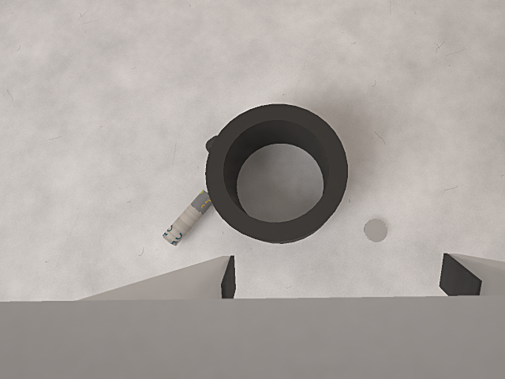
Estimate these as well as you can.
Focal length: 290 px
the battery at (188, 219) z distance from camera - 0.25 m
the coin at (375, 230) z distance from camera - 0.23 m
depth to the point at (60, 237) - 0.27 m
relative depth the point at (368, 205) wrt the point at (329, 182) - 0.04 m
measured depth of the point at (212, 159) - 0.22 m
